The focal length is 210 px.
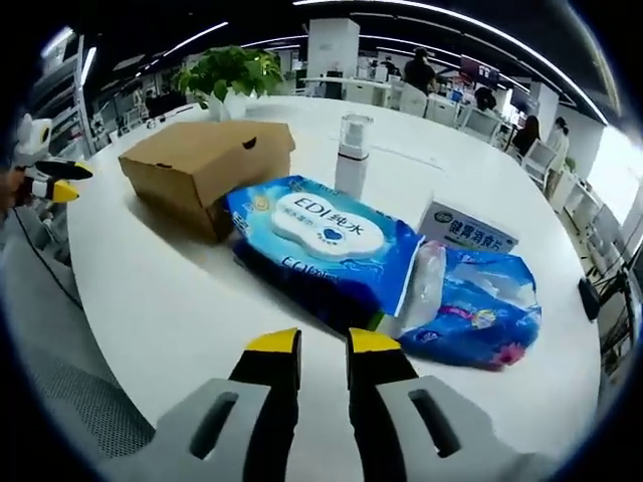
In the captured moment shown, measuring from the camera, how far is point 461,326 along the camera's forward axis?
11.8 centimetres

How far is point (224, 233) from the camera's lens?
22.1cm

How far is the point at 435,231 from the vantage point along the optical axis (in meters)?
0.20

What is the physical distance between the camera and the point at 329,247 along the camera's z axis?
6.34 inches

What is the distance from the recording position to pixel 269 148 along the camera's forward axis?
0.758 ft

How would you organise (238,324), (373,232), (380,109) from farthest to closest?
(380,109) > (373,232) > (238,324)

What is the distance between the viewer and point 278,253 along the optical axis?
154 millimetres

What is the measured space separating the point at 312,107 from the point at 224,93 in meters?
0.37

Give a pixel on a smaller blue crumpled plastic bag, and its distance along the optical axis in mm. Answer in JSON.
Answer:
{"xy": [477, 306], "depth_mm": 118}

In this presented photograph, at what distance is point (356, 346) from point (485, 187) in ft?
1.53

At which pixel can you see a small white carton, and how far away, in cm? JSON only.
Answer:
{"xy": [467, 229], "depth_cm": 18.2}

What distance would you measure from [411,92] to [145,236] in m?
2.83

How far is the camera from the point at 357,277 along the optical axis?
14.0 centimetres

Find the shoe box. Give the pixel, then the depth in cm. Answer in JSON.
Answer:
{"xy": [206, 160], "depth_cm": 16.7}

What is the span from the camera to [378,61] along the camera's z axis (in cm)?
382.6

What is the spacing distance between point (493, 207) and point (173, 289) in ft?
1.67

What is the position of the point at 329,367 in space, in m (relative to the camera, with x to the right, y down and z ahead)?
(0.005, 0.097, 0.138)

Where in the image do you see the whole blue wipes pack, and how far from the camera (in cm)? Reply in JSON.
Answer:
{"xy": [322, 241], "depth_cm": 16.6}

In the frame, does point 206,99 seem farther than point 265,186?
Yes

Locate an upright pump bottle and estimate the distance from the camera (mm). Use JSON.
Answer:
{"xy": [351, 156], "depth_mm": 194}

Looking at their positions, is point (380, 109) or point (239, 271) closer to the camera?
point (239, 271)

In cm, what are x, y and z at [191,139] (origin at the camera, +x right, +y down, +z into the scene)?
(-17.7, -13.2, 22.2)
